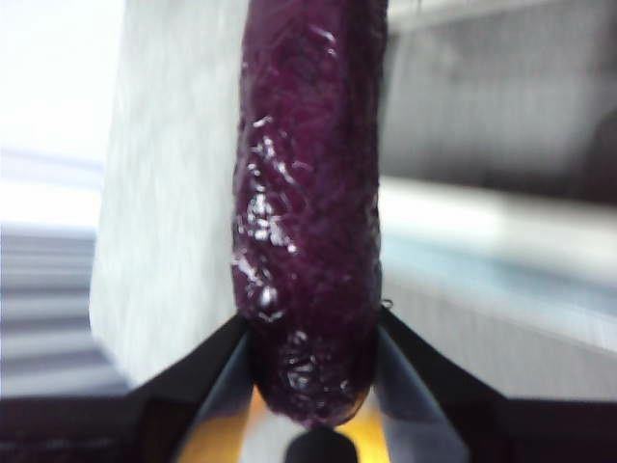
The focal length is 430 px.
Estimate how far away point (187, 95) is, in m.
0.521
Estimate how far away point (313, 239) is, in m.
0.097
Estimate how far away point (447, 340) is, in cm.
25.2
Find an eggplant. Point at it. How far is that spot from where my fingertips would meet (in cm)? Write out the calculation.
Where the fingertips would meet: pixel (319, 334), depth ≈ 12.3 cm
Eggplant: pixel (308, 213), depth ≈ 9.6 cm
Forward = object depth − fingertip depth = 9.6 − 12.3 = -2.7 cm
Right of the fingertips ≈ -0.3 cm
Down from the fingertips ≈ -3.3 cm
Total distance = √(forward² + right² + down²) = √((-2.7)² + (-0.3)² + (-3.3)²) = 4.3 cm
